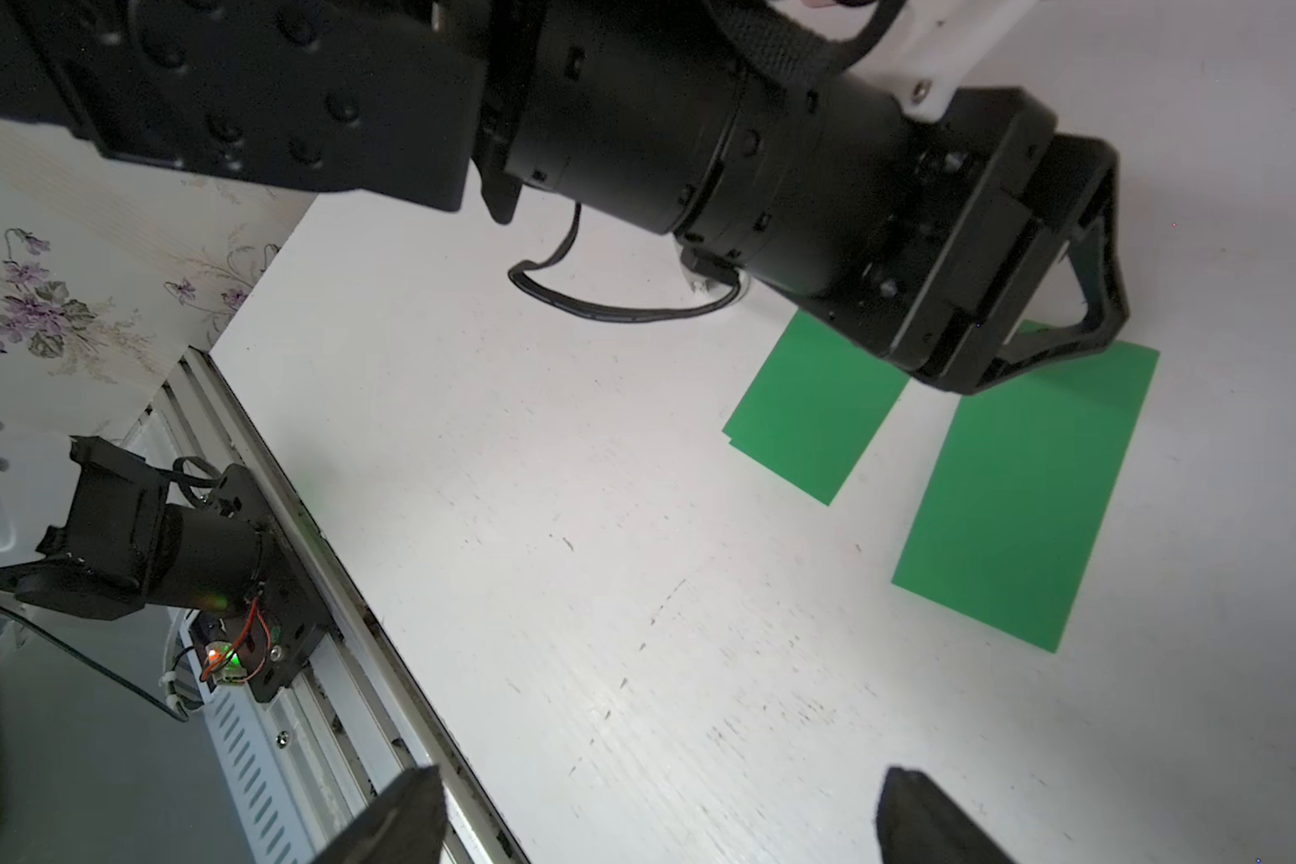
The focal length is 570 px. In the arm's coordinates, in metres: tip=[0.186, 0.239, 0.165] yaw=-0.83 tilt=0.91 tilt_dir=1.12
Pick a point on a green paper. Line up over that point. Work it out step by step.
Green paper: at (821, 395)
Where the gripper would land: (820, 750)
Gap right in the image ≈ 0.015 m
Gap up in the image ≈ 0.148 m
Image right, in the arm's axes = (cos(yaw), sin(yaw)) = (cos(-0.83), sin(-0.83)) = (0.675, -0.738)
Image up, in the arm's axes = (-sin(yaw), cos(yaw)) = (0.738, 0.675)
Move = gap right × image right + gap up × image up = 0.015 × (0.675, -0.738) + 0.148 × (0.738, 0.675) = (0.119, 0.089) m
New position = tip + move = (0.186, 0.239) + (0.119, 0.089) = (0.305, 0.328) m
Length of the move = √(0.119² + 0.089²) = 0.149 m
Lined up already (within 0.02 m)? 0.149 ≥ 0.02, so no
